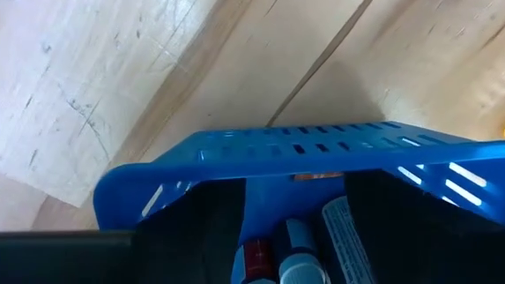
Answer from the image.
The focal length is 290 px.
### Let me know the depth of the blue basket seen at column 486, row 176. [millimeters]
about 98 millimetres

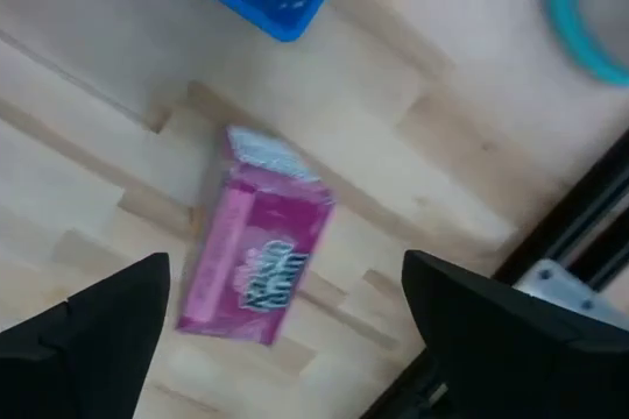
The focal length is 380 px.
### Let me know the depth of the pink carton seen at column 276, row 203. [millimeters]
about 135 millimetres

